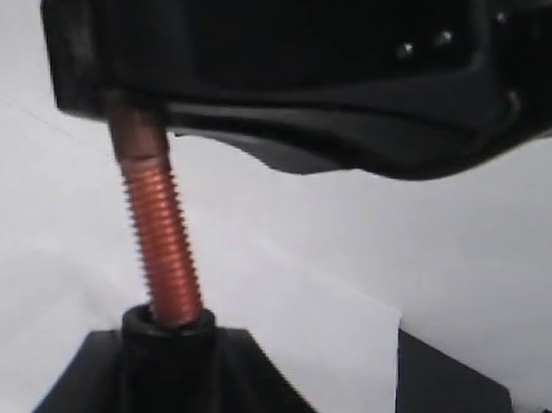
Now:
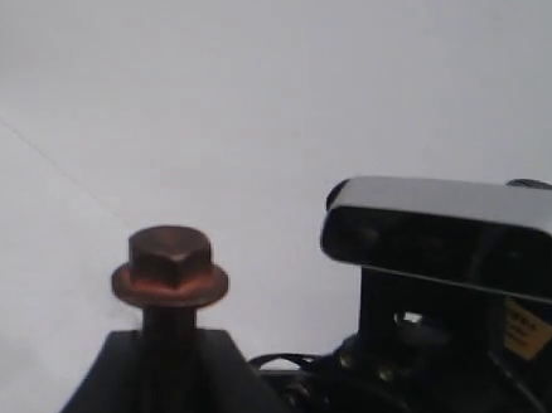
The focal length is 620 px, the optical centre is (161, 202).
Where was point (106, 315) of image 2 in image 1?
[121, 265]
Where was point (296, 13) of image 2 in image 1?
out of view
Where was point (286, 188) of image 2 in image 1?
hidden
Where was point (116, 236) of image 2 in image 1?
hidden
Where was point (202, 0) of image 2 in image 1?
out of view
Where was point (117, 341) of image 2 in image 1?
on the gripper
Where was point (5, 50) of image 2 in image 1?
out of view
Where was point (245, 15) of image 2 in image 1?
out of view
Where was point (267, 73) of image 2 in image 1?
out of view
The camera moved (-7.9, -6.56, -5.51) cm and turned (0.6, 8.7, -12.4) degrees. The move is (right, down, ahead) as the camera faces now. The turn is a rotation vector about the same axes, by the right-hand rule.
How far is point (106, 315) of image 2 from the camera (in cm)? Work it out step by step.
Match in image 1: (121, 265)
Lens distortion: small
Without the rotation = (121, 265) rotated by (-0.6, -8.7, 12.4) degrees = (12, 252)
Disparity in x = 12 - 106 = -94 px
Pixels from centre = 12 - 161 = -149 px
Depth = (focal length × move right - pixels from centre × move ahead) / disparity = (620 × (-7.9) - (-149) × (-5.51)) / (-94) = (-4898 - 820.99) / (-94) = -5718.99 / (-94) = 60.8 cm
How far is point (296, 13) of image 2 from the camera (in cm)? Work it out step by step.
Match in image 1: out of view, so can't triangulate
Depth by eye ≈ 60.4 cm
